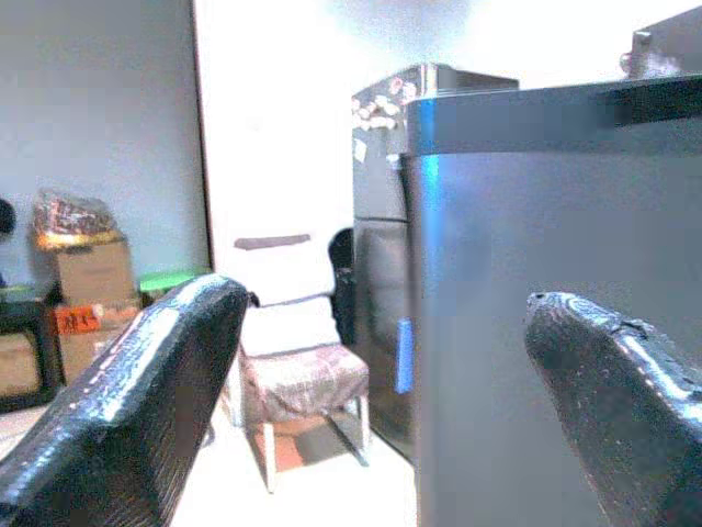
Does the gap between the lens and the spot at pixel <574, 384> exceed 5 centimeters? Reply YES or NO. YES
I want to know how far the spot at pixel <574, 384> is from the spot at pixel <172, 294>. ~8 centimeters
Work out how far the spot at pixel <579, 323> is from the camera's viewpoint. Approximately 8 centimeters.
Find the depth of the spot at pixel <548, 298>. Its depth is about 10 centimeters.
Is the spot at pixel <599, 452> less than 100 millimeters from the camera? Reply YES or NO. YES
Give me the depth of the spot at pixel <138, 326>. Depth: 7 centimeters.
